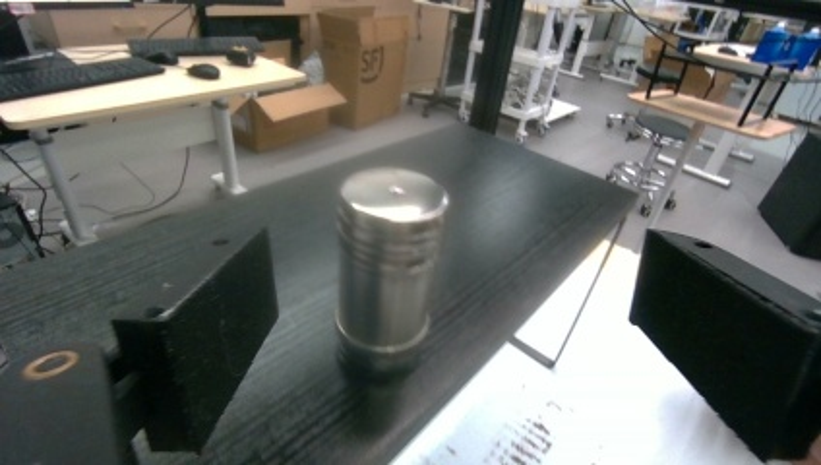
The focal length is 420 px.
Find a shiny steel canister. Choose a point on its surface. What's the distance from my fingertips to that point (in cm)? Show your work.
Where the fingertips would meet: pixel (449, 257), depth ≈ 11.2 cm
Shiny steel canister: pixel (392, 208), depth ≈ 14.8 cm
Forward = object depth - fingertip depth = 14.8 - 11.2 = 3.6 cm
Right of the fingertips ≈ -1.7 cm
Down from the fingertips ≈ -1.5 cm
Total distance = sqrt(forward^2 + right^2 + down^2) = sqrt(3.6^2 + (-1.7)^2 + (-1.5)^2) = 4.3 cm
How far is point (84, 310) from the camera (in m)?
0.19
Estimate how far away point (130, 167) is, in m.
2.03
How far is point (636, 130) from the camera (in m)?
3.24
